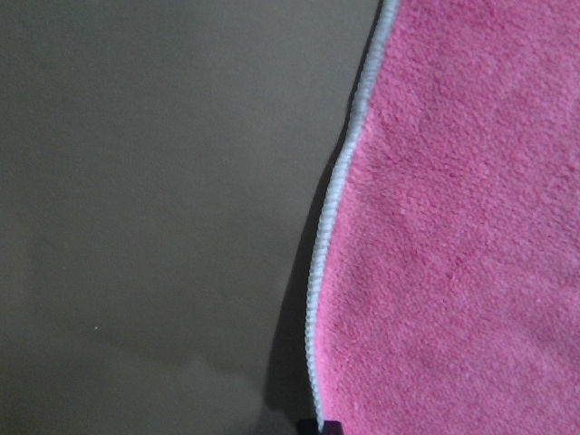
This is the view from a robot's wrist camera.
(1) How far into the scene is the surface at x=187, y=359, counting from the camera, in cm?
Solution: ~17.1 centimeters
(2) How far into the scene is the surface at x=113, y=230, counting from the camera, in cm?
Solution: ~16.5 centimeters
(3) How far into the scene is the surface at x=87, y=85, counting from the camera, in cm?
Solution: ~15.9 centimeters
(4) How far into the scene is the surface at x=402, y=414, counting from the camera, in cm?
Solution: ~17.7 centimeters
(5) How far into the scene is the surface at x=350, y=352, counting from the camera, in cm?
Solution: ~17.3 centimeters
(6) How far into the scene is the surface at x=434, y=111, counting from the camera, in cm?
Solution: ~16.8 centimeters
